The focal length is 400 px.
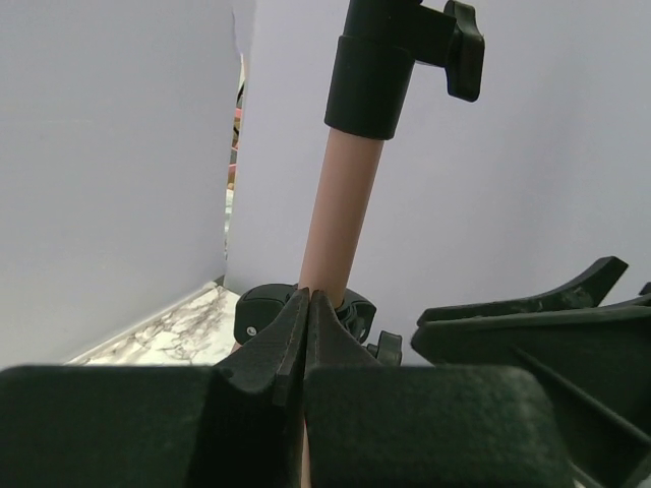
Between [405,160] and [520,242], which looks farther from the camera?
[405,160]

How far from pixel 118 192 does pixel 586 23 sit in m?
0.577

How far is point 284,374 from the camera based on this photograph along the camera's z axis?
7.5cm

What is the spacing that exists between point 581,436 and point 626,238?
0.422 meters

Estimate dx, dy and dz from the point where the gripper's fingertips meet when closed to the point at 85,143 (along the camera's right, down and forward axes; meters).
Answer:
(-0.269, -0.138, 0.298)

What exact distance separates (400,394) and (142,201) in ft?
1.913

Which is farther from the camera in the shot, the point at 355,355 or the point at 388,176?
the point at 388,176

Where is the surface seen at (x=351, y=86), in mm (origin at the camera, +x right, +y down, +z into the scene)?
(7, -49, 121)

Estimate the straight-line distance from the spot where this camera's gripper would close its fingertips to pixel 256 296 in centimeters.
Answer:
4.4

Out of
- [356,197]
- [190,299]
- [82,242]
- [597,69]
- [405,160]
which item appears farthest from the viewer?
[190,299]

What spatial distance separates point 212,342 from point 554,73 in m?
0.569

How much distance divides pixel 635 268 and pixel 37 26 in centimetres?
67.9

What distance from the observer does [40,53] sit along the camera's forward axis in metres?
0.377

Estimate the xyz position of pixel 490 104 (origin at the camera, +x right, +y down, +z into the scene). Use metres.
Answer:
(0.197, -0.176, 0.482)

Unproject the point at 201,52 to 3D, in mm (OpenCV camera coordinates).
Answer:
(-178, -275, 553)

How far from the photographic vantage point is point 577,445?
134mm

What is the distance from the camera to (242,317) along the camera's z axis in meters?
0.186

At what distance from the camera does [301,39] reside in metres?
0.570

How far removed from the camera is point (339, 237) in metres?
0.141

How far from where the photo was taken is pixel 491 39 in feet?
1.517

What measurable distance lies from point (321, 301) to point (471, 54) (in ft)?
0.301

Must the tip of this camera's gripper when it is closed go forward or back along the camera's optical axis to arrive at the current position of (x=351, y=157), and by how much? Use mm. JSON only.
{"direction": "back", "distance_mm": 20}

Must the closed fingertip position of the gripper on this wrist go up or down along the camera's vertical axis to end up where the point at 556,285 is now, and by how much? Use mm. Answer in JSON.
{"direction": "down", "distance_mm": 27}

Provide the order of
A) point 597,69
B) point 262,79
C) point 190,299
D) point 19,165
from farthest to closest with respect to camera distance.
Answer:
point 190,299, point 262,79, point 597,69, point 19,165

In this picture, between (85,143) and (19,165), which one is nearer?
(19,165)

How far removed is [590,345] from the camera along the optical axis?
5.42 inches

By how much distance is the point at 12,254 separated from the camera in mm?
416
